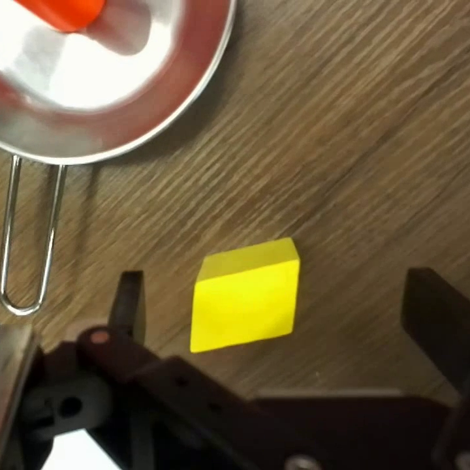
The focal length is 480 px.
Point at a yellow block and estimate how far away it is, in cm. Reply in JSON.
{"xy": [247, 279], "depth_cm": 18.3}
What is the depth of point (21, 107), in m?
0.212
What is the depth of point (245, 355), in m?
0.227
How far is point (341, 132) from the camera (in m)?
0.202
